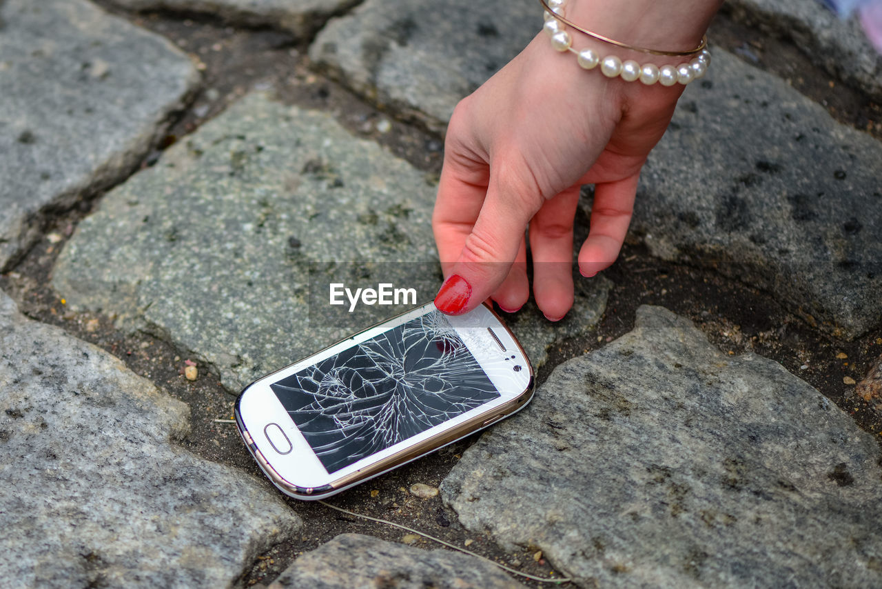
Question: Tell me how far into the scene the smartphone sits, measured from the camera. Report lengths in inches.
Answer: 13.9 inches

Question: Not the length, the width: how wide is the smartphone, in inches?
Answer: 2.0 inches

Question: Going by actual dimensions, which is the bigger object here, the smartphone or the gray stone at (260, 240)?
Answer: the gray stone

Question: Give the true size of the cracked phone screen at (384, 390) along its longest axis. Report lengths in inches.
Answer: 2.8 inches

